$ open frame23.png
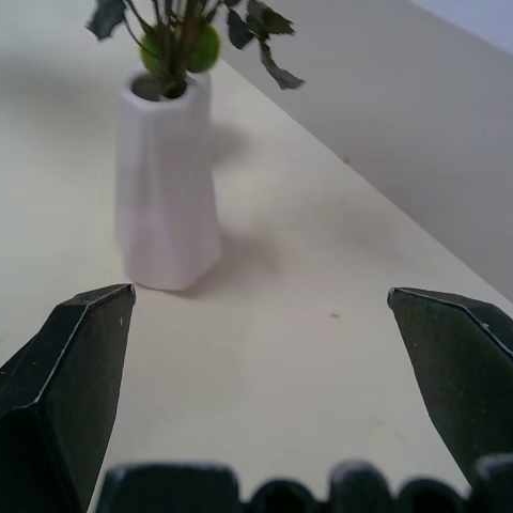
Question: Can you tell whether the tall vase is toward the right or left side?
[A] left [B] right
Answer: [A]

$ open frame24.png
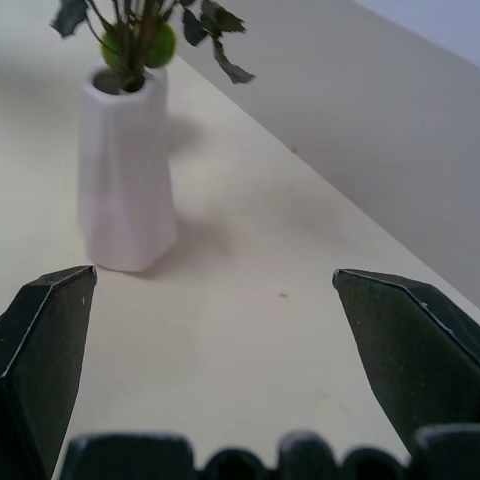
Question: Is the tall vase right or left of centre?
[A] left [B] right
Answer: [A]

